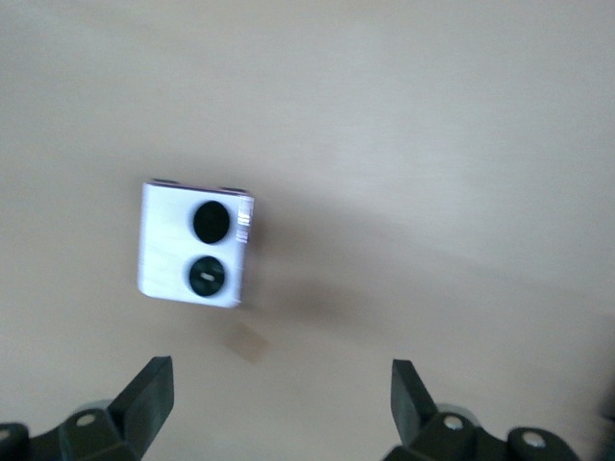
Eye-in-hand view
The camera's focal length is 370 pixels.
(1) What distance separates pixel (x=225, y=82) from the camera?
(A) 5.9 cm (B) 2.8 cm (C) 12.6 cm (D) 26.9 cm
Solution: (D)
(2) Pixel (x=540, y=151): less than 33 cm from camera?
(A) No (B) Yes
Solution: (B)
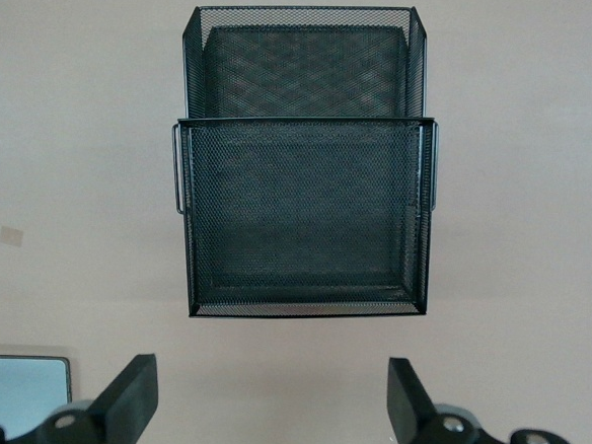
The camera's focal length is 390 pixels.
(3) What distance separates pixel (x=100, y=375) from the camera?
(A) 57.6 cm (B) 36.2 cm
Solution: (A)
(4) Pixel (x=491, y=147): less than 75 cm from camera?
(A) No (B) Yes
Solution: (B)
